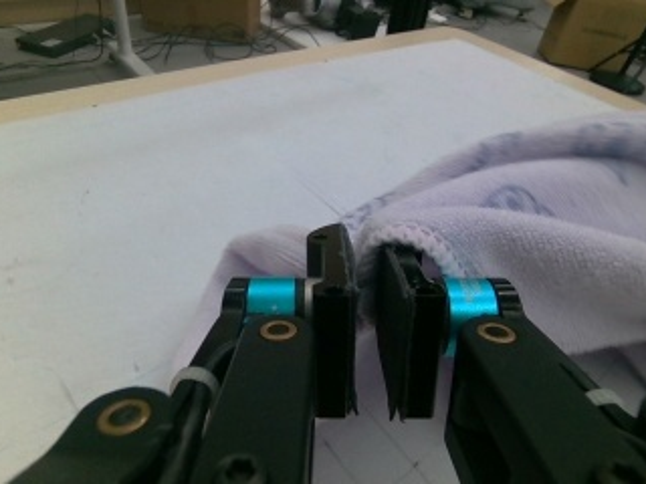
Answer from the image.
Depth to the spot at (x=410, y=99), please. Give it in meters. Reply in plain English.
From the lens, the spot at (x=410, y=99) is about 0.356 m away.

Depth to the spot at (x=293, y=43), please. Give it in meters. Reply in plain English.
From the lens, the spot at (x=293, y=43) is about 2.104 m away.

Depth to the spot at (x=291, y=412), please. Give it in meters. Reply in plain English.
From the lens, the spot at (x=291, y=412) is about 0.054 m away.

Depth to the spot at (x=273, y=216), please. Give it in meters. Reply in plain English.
From the lens, the spot at (x=273, y=216) is about 0.229 m away.

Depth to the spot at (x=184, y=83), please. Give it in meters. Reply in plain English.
From the lens, the spot at (x=184, y=83) is about 0.335 m away.

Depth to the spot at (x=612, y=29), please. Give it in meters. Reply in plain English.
From the lens, the spot at (x=612, y=29) is about 2.260 m away.

